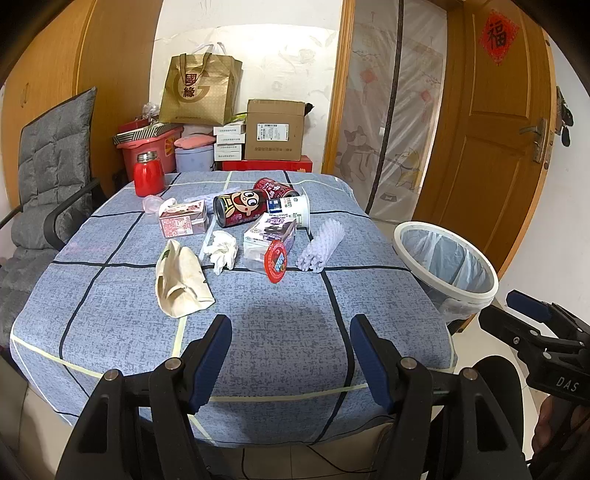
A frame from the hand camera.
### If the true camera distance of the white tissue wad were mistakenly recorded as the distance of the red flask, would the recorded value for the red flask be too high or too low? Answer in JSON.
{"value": "too low"}

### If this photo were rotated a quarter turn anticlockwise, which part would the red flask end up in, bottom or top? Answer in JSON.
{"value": "bottom"}

